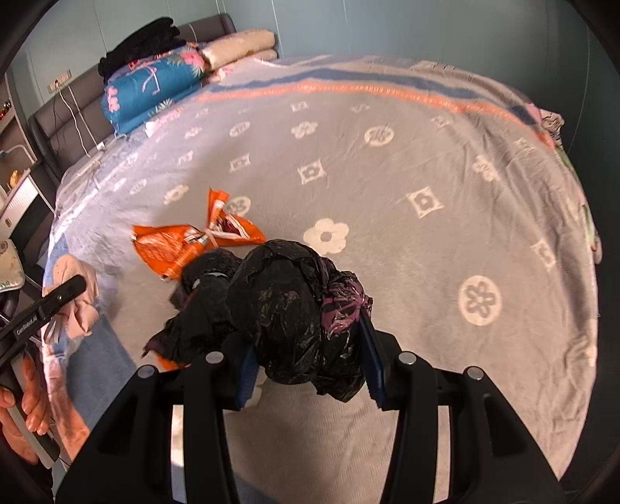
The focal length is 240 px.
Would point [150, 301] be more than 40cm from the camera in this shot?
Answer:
Nope.
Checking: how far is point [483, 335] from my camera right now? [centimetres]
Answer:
Roughly 14.7cm.
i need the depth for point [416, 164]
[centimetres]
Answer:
Roughly 26.6cm.
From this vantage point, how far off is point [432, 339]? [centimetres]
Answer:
Roughly 16.0cm.
